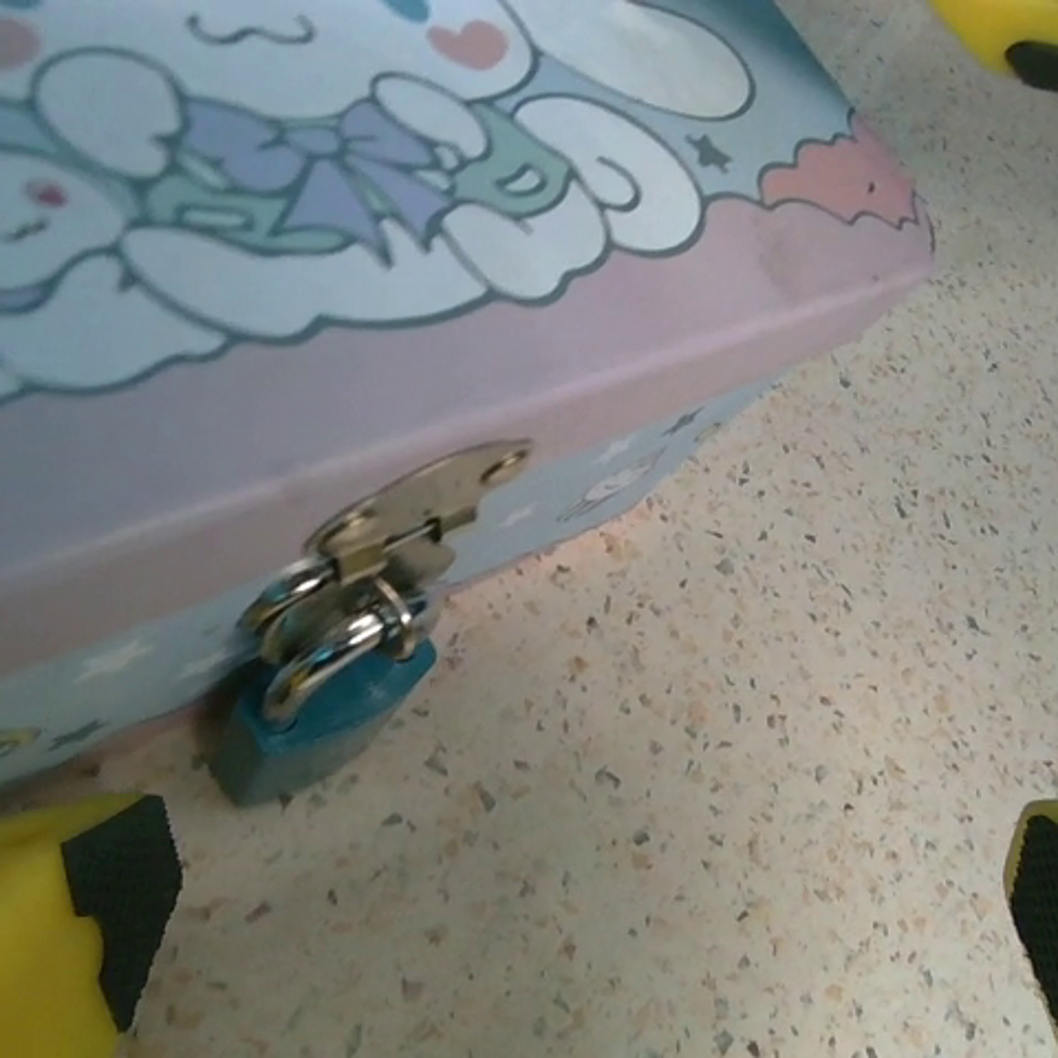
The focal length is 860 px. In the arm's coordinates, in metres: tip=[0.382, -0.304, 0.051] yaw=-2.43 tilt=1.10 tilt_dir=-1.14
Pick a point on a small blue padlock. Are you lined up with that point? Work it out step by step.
Small blue padlock: at (322, 717)
Going straight down, the gripper lands at: (460, 891)
Error right in the picture ≈ -0.027 m
Error up in the picture ≈ 0.013 m
Picture right, in the arm's axes = (cos(yaw), sin(yaw)) = (cos(-2.43), sin(-2.43)) = (-0.757, -0.653)
Picture up, in the arm's axes = (-sin(yaw), cos(yaw)) = (0.653, -0.757)
Move = error right × picture right + error up × picture up = -0.027 × (-0.757, -0.653) + 0.013 × (0.653, -0.757) = (0.029, 0.008) m
New position = tip + move = (0.382, -0.304) + (0.029, 0.008) = (0.411, -0.296) m
Length of the move = √(0.029² + 0.008²) = 0.030 m
Lined up (within 0.02 m)? 0.030 ≥ 0.02, so no
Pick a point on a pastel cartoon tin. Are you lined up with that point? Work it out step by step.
Pastel cartoon tin: at (530, 375)
Going straight down, the gripper lands at: (460, 891)
Error right in the picture ≈ -0.024 m, after correcting for the viewing angle (in raw pixels, the point is right of the landing spot)
Error up in the picture ≈ 0.027 m
Picture right, in the arm's axes = (cos(yaw), sin(yaw)) = (cos(-2.43), sin(-2.43)) = (-0.757, -0.653)
Picture up, in the arm's axes = (-sin(yaw), cos(yaw)) = (0.653, -0.757)
Move = error right × picture right + error up × picture up = -0.024 × (-0.757, -0.653) + 0.027 × (0.653, -0.757) = (0.036, -0.005) m
New position = tip + move = (0.382, -0.304) + (0.036, -0.005) = (0.418, -0.309) m
Length of the move = √(0.036² + (-0.005)²) = 0.036 m
Lined up (within 0.02 m)? 0.036 ≥ 0.02, so no
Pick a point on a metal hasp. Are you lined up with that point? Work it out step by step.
Metal hasp: at (404, 514)
Going straight down, the gripper lands at: (460, 891)
Error right in the picture ≈ -0.030 m
Error up in the picture ≈ 0.020 m
Picture right, in the arm's axes = (cos(yaw), sin(yaw)) = (cos(-2.43), sin(-2.43)) = (-0.757, -0.653)
Picture up, in the arm's axes = (-sin(yaw), cos(yaw)) = (0.653, -0.757)
Move = error right × picture right + error up × picture up = -0.030 × (-0.757, -0.653) + 0.020 × (0.653, -0.757) = (0.036, 0.004) m
New position = tip + move = (0.382, -0.304) + (0.036, 0.004) = (0.418, -0.300) m
Length of the move = √(0.036² + 0.004²) = 0.036 m
Lined up (within 0.02 m)? 0.036 ≥ 0.02, so no
